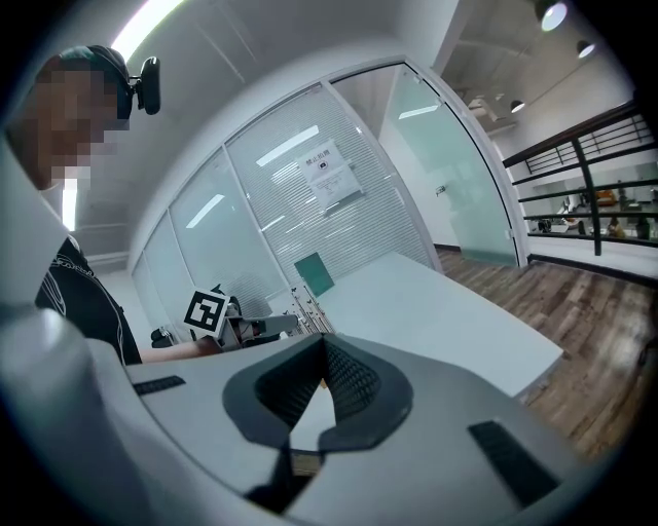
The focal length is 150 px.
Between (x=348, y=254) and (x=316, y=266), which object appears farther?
(x=348, y=254)

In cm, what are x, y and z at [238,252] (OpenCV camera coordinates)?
(-80.7, -6.7, 128.7)

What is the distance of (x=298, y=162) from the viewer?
1.087 metres

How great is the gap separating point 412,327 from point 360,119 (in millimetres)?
1406

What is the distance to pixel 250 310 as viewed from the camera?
1.350 m

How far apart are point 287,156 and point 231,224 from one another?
30.09 inches

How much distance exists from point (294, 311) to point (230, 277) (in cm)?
134.3

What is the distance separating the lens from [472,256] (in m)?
1.684

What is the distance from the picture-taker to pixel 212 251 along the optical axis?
1339 millimetres

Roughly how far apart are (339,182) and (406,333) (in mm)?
1058

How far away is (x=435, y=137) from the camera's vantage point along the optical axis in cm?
119.5

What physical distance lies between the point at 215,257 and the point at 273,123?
136.9cm

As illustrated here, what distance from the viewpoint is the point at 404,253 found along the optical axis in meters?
1.074

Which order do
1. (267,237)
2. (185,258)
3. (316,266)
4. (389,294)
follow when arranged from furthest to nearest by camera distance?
(185,258)
(267,237)
(316,266)
(389,294)

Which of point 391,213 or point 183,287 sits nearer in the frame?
point 391,213

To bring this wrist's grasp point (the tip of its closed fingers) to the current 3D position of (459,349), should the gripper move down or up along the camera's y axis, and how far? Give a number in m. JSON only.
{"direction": "down", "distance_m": 0.093}

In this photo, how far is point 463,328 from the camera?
21.6cm

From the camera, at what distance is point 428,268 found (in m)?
0.514

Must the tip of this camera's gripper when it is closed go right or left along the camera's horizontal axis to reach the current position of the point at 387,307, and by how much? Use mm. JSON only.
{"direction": "right", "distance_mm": 186}

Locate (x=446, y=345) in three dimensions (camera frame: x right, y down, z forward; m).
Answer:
(0.205, 0.149, 0.208)

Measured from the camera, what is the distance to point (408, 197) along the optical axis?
39.48 inches

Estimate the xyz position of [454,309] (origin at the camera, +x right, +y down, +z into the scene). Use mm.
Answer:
(273, 108, 270)

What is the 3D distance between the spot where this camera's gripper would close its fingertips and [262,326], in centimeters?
17.9

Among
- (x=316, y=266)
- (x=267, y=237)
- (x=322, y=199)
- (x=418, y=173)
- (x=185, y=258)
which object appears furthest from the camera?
(x=418, y=173)

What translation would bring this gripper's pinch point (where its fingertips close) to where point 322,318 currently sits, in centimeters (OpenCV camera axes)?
(-0.4, 7.2, 20.8)

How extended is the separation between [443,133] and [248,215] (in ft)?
6.669

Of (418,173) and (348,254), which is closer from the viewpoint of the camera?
(348,254)
